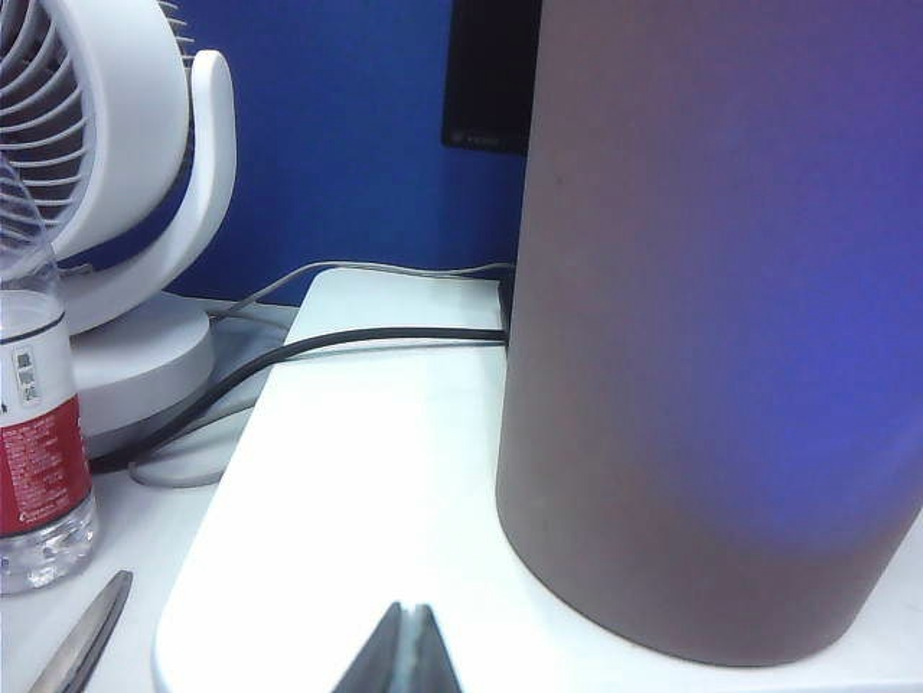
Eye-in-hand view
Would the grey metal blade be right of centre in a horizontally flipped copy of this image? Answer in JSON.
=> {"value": "yes"}
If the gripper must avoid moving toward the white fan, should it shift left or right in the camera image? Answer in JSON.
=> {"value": "right"}
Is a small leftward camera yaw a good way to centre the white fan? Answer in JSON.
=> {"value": "yes"}
